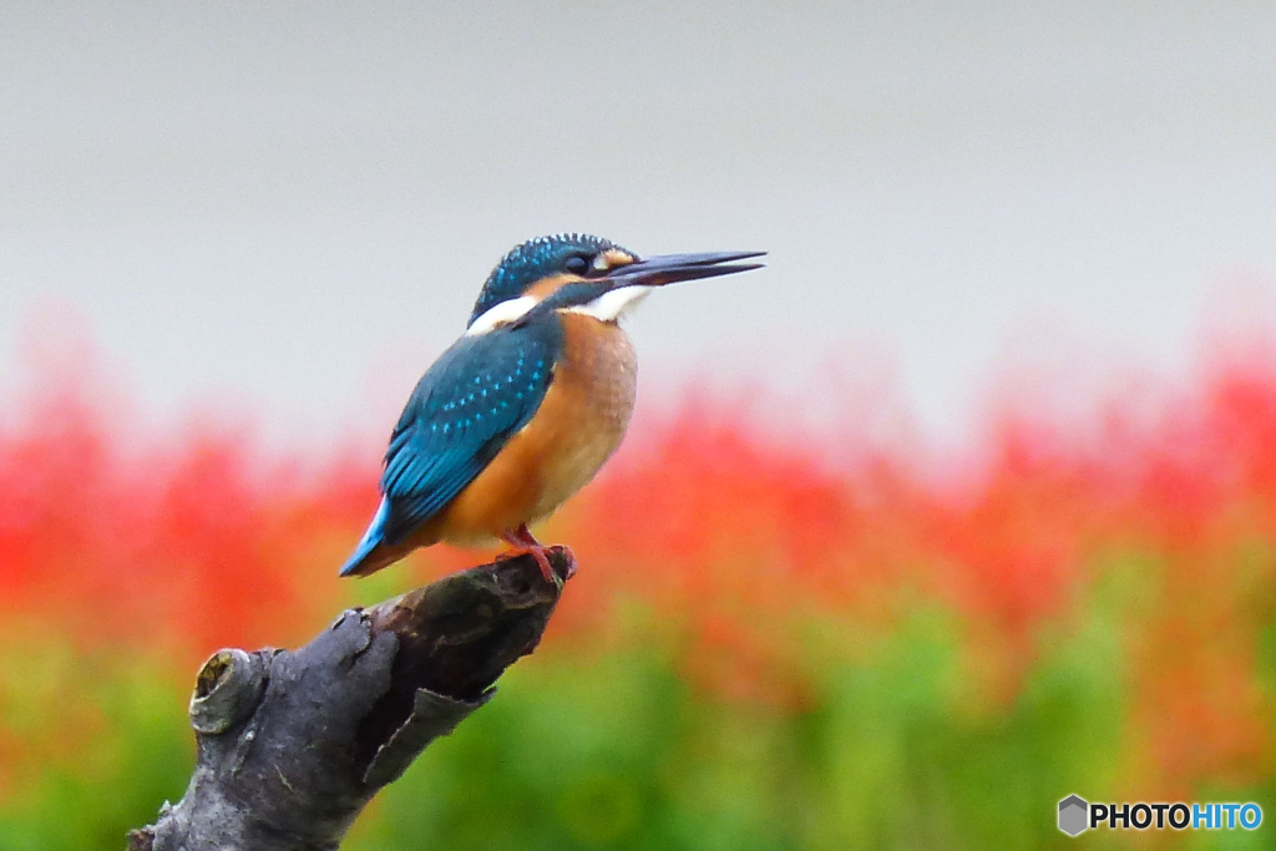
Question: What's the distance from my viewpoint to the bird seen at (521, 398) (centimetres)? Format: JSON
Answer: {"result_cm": 57.6}

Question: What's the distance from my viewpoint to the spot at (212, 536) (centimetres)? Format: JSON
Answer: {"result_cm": 75.3}

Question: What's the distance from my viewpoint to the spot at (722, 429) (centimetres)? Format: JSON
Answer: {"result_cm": 77.5}

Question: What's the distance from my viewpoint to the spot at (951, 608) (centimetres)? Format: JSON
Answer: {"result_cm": 76.0}

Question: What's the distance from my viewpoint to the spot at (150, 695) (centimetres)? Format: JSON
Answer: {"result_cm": 73.0}

